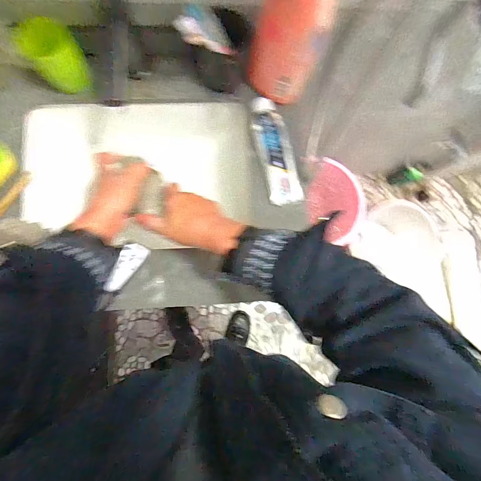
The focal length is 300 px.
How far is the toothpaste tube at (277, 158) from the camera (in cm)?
52.4
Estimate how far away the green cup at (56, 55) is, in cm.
49.4
